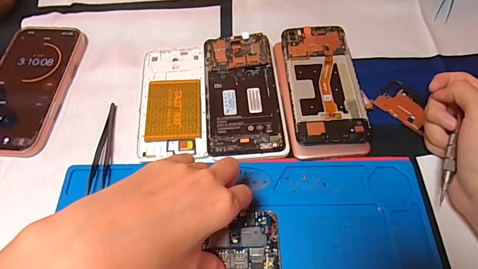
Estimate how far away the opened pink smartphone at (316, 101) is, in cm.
35.6
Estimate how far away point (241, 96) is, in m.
0.345
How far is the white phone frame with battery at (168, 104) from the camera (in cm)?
35.7
